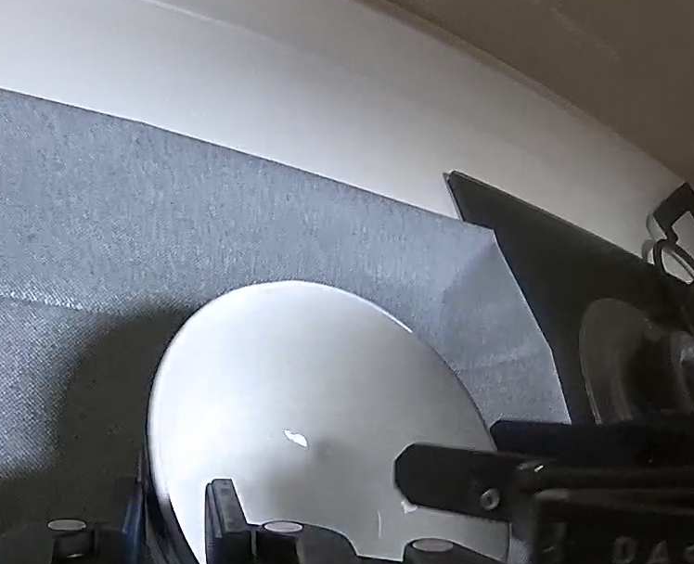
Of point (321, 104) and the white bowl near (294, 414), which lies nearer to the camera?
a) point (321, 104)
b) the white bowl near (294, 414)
b)
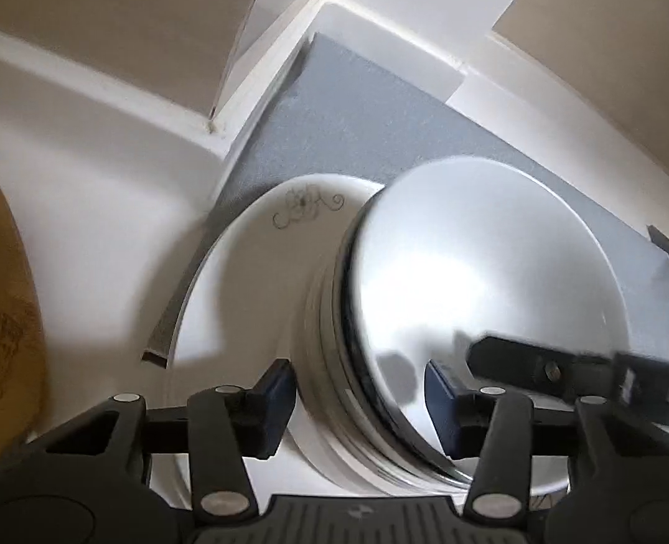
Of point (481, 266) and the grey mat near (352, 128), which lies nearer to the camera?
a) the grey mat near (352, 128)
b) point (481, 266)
b)
